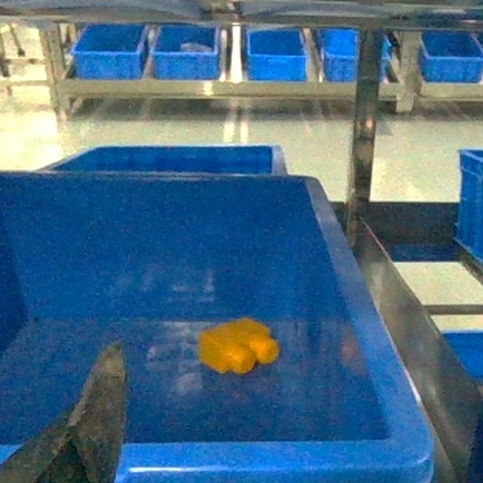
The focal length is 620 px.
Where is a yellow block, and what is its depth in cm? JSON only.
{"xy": [239, 346], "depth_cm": 60.7}
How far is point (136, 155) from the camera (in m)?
1.089
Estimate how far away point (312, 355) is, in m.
0.531
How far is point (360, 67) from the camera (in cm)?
99.8
